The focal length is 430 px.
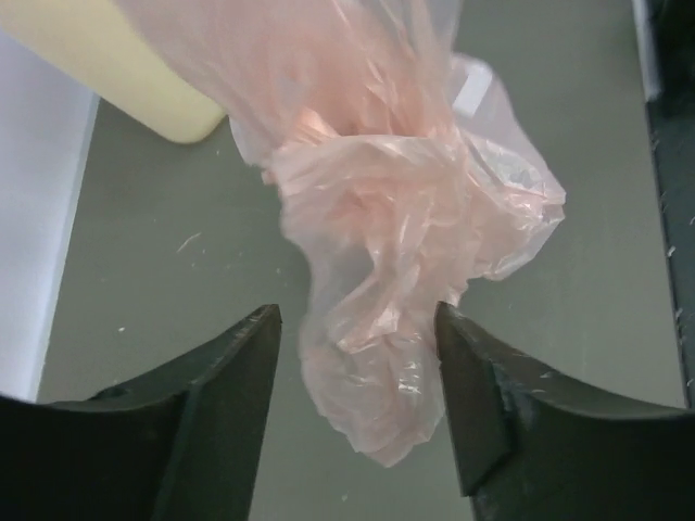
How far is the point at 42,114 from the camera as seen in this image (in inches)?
23.02

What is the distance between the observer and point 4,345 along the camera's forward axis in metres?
0.533

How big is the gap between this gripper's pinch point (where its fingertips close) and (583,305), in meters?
0.307

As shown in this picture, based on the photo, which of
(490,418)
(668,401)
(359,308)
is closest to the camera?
(490,418)

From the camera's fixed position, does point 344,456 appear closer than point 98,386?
Yes

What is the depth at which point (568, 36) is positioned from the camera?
0.442 meters

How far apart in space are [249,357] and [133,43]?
416mm

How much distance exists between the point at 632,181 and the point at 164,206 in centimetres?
52.8

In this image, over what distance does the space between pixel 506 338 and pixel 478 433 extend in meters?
0.316

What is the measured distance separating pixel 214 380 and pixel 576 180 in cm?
41.3

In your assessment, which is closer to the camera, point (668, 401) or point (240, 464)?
point (240, 464)

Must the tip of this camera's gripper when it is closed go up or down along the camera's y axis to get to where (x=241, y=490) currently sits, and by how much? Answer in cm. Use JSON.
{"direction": "down", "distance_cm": 3.7}

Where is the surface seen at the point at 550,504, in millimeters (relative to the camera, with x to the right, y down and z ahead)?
(31, 38, 66)

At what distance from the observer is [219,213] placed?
1.702ft

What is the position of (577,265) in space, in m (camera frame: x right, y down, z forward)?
(0.205, 0.004, 0.386)

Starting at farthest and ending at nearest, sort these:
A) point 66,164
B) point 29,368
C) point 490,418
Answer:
point 66,164, point 29,368, point 490,418

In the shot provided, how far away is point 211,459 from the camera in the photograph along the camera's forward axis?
3.26 inches

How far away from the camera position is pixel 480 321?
0.400m

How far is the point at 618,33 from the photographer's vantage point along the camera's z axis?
0.427 m

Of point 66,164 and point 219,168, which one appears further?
point 66,164

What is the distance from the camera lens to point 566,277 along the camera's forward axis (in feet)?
1.269

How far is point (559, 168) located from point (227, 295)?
1.239 ft

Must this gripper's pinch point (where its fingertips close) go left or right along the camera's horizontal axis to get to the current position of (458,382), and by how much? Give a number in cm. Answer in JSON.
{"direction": "right", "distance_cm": 2.7}

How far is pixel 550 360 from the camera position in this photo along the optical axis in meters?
0.374

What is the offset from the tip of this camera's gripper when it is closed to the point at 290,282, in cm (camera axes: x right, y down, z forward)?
(-7.0, 0.5, 31.8)

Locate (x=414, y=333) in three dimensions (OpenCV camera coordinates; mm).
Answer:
(21, 25, 147)

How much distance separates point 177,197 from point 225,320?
0.600 ft
